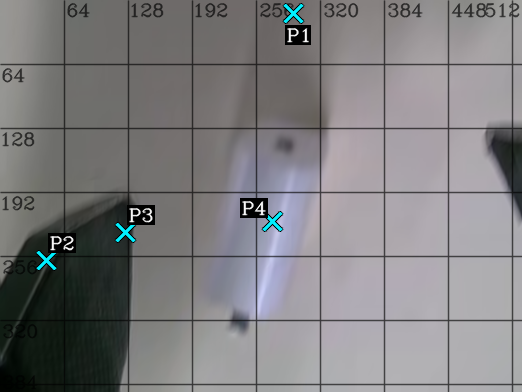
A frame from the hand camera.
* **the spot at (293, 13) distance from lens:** 14.5 cm
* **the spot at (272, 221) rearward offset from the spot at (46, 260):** 7.6 cm
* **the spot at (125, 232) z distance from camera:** 10.2 cm
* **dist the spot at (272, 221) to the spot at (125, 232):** 5.5 cm
